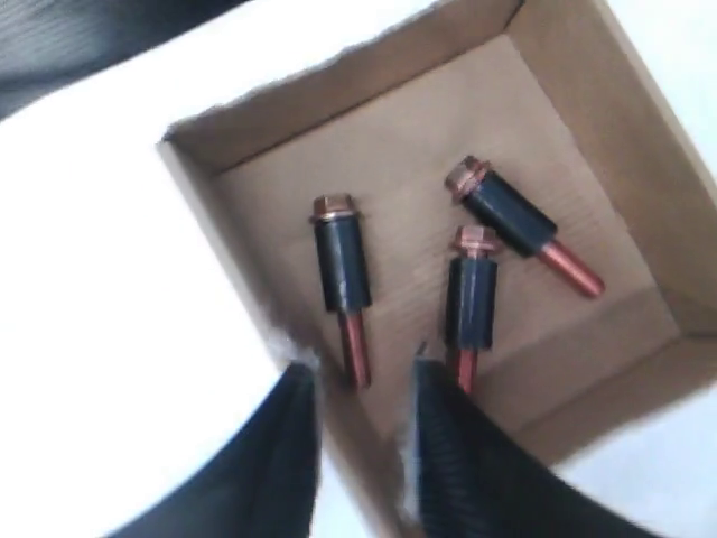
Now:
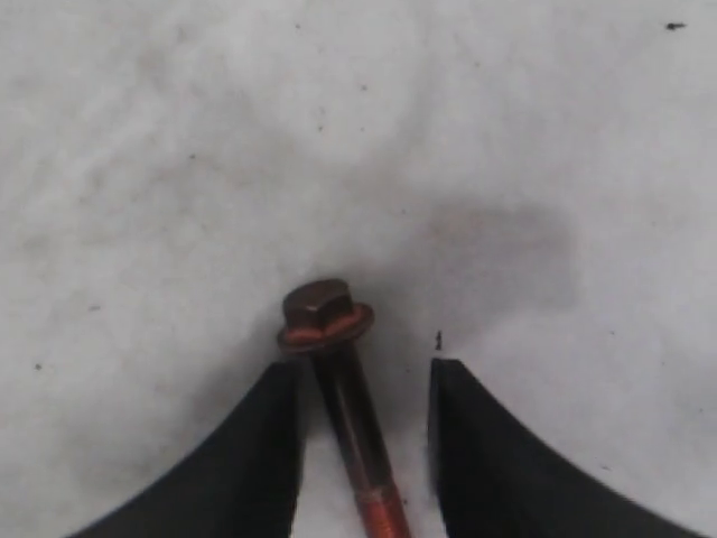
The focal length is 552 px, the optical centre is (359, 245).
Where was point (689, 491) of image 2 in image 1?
out of view
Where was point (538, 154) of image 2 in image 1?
out of view
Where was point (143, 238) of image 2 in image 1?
out of view
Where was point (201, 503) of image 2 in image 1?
on the gripper
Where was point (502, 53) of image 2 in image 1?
out of view
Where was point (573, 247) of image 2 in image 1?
out of view
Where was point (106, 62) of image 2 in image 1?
out of view
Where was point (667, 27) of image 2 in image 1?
out of view
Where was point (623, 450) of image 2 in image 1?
out of view
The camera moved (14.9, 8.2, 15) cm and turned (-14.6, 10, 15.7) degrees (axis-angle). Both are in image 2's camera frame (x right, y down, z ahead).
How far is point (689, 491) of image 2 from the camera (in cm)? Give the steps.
In image 1: out of view, so can't triangulate
Estimated depth ≈ 14.2 cm
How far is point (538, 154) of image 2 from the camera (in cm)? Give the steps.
In image 1: out of view, so can't triangulate
Estimated depth ≈ 12.3 cm
